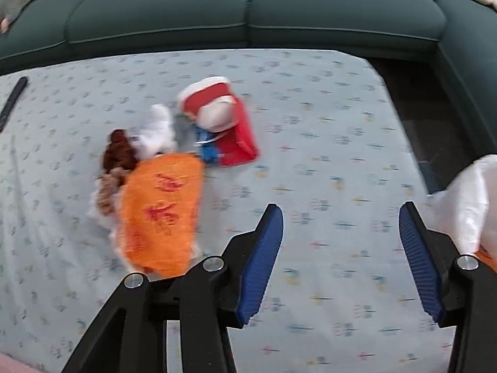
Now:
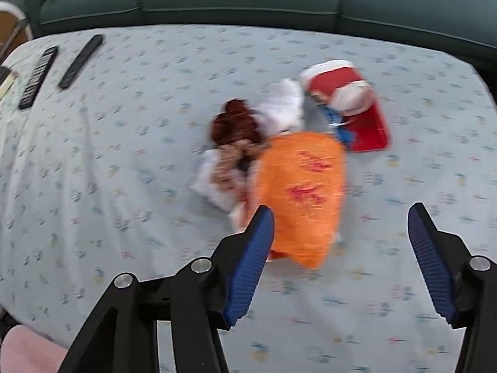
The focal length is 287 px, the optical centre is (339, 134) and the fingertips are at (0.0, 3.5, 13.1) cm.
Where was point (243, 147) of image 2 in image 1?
[118, 174]
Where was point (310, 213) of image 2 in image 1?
[164, 230]
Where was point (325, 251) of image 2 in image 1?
[184, 265]
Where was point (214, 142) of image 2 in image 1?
[105, 171]
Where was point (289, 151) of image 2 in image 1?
[147, 174]
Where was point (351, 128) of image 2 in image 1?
[218, 144]
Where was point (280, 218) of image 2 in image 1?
[142, 236]
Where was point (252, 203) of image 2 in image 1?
[121, 224]
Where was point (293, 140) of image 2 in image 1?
[152, 164]
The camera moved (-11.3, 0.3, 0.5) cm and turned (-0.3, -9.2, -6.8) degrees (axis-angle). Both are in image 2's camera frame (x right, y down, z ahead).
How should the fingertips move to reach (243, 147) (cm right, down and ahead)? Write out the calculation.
Match in image 1: (118, 174)
Lens distortion: too large to triangulate
Depth by eye ≈ 28.2 cm
Right of the camera ≈ -9.9 cm
Down from the camera ≈ 1.4 cm
From the fingertips = (right, down, depth) - fingertips = (-9.9, 1.4, 28.2) - (0.0, 3.5, 13.1) = (-9.9, -2.1, 15.1) cm
Between the fingers? no
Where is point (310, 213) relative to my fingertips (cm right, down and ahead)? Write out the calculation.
Match in image 1: (164, 230)
Lens distortion: too large to triangulate
Depth by eye ≈ 24.5 cm
Right of the camera ≈ -2.6 cm
Down from the camera ≈ 7.0 cm
From the fingertips = (right, down, depth) - fingertips = (-2.6, 7.0, 24.5) - (0.0, 3.5, 13.1) = (-2.6, 3.5, 11.4) cm
Between the fingers? no
